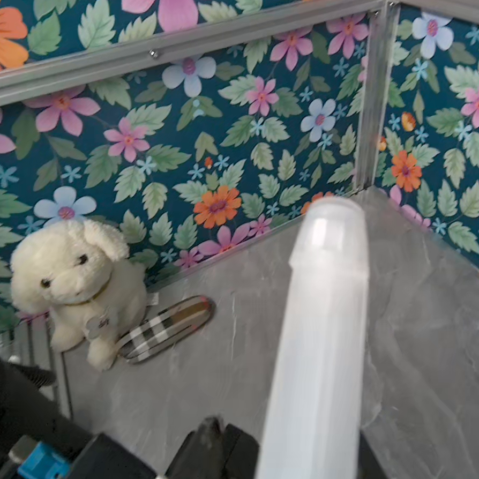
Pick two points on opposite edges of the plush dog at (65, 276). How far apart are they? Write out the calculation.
Physical span ≈ 21.7 cm
Opposite edges: (18, 244), (137, 324)
Apparent span = sqrt((137 - 18)^2 + (324 - 244)^2) = 143 px
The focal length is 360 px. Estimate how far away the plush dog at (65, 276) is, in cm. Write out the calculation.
Distance = focal length * physical span / apparent span = 360 * 21.7 / 143 = 54.6 cm
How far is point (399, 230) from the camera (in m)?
0.768
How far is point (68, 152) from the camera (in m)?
0.534
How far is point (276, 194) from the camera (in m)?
0.801
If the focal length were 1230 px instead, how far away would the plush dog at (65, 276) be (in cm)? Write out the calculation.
Distance = focal length * physical span / apparent span = 1230 * 21.7 / 143 = 186.7 cm
